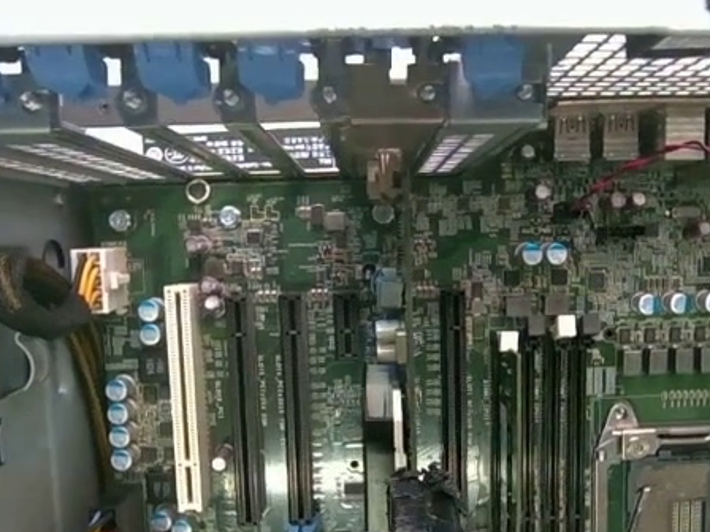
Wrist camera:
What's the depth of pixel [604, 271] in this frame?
roughly 239 millimetres
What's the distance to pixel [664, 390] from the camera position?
roughly 240 millimetres
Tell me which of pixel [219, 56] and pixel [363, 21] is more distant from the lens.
pixel [219, 56]
